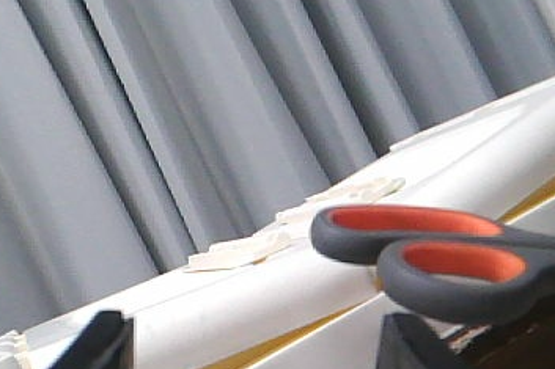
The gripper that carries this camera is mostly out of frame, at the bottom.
Is the gripper's aim off the scissors by no more than 5 centimeters?
Answer: No.
How far ahead, along the approach direction, is the scissors from the gripper fingers (centimetres)?
Answer: ~10.2 centimeters.
